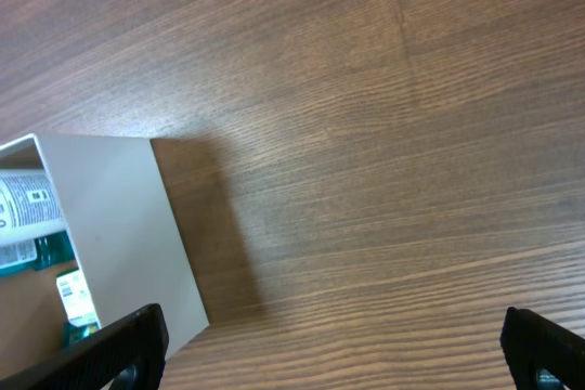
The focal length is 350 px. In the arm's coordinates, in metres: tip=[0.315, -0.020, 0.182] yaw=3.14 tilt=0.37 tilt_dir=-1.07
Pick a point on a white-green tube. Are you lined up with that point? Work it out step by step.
White-green tube: pixel (29, 209)
Going straight down, the gripper lands at: (389, 213)
Gap right in the picture ~ -0.250 m
Gap up in the picture ~ 0.007 m
Picture right, in the arm's axes = (cos(yaw), sin(yaw)) = (cos(3.14), sin(3.14)) = (-1.000, 0.002)
Picture up, in the arm's axes = (-sin(yaw), cos(yaw)) = (-0.002, -1.000)
Move = gap right * picture right + gap up * picture up = -0.250 * (-1.000, 0.002) + 0.007 * (-0.002, -1.000) = (0.250, -0.007) m
Target = tip + move = (0.315, -0.020) + (0.250, -0.007) = (0.565, -0.027) m
Length of the move = sqrt(0.250**2 + (-0.007)**2) = 0.250 m
Lined up (within 0.02 m)? 0.250 >= 0.02, so no
